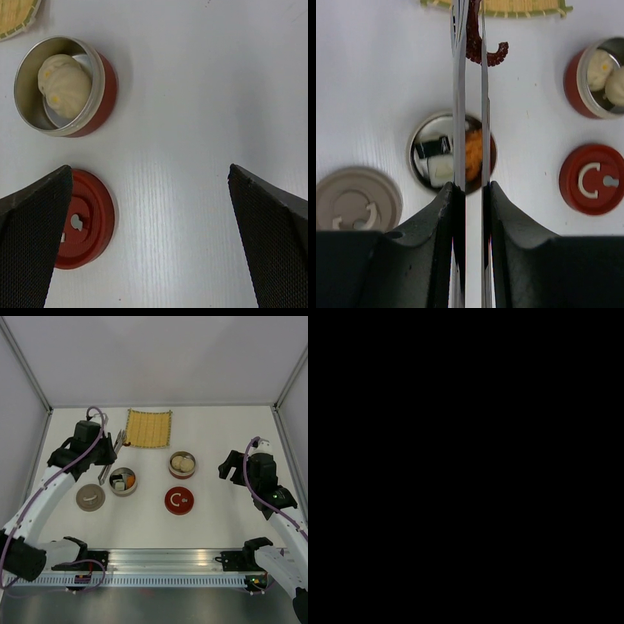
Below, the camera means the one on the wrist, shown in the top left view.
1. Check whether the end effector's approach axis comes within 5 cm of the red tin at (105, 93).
nope
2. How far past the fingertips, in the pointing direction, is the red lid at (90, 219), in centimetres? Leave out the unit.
5.6
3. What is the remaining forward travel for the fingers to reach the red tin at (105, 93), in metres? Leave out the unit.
0.159
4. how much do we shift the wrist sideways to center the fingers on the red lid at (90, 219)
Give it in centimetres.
left by 6.8
